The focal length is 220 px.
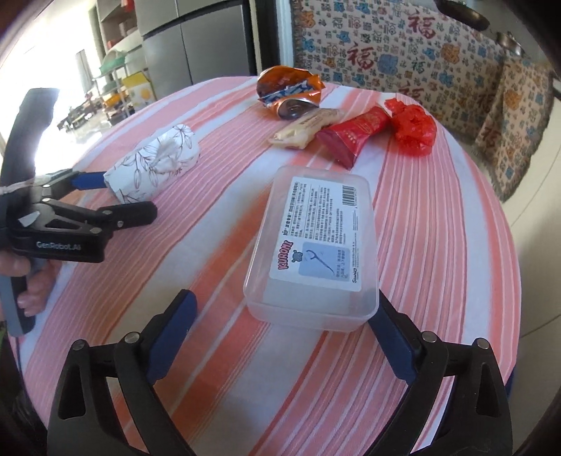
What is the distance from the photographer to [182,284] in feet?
0.34

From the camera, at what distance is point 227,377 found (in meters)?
0.08

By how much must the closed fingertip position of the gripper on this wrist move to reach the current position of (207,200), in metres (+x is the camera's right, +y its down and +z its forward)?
(-0.050, -0.058, 0.012)

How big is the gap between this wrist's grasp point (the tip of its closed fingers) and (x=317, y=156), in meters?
0.11

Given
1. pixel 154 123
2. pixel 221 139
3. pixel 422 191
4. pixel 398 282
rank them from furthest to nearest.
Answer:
pixel 154 123 → pixel 221 139 → pixel 422 191 → pixel 398 282

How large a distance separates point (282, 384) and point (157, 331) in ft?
0.18

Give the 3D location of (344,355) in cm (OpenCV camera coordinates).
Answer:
(2.9, 5.5, 8.1)

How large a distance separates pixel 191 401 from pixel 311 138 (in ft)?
0.65

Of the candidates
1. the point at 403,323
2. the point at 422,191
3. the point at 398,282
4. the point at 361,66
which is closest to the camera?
the point at 403,323

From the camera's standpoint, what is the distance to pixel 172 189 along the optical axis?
15.1cm

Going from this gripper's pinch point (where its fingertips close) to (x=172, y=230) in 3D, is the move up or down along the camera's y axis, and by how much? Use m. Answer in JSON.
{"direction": "up", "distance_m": 0.037}

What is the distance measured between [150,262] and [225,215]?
5.6 cm

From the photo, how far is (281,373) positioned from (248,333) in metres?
0.02

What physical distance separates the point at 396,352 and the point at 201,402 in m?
0.09

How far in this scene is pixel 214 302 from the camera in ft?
0.33

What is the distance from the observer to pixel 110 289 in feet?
0.33

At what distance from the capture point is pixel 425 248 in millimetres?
109

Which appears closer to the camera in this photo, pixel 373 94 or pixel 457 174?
pixel 457 174

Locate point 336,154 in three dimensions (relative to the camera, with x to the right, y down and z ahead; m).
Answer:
(0.046, -0.062, 0.160)

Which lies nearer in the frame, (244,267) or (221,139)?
(244,267)

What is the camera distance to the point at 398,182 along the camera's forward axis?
0.473ft

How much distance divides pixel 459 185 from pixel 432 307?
0.421ft

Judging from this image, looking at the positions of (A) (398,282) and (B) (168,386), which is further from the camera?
(A) (398,282)

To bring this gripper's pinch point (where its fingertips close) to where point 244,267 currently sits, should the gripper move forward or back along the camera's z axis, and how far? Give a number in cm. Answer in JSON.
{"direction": "back", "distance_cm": 1.9}

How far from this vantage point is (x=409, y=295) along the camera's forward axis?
3.70 inches

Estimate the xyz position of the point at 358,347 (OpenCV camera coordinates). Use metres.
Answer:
(0.036, 0.052, 0.083)

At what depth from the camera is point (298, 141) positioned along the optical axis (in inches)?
6.59
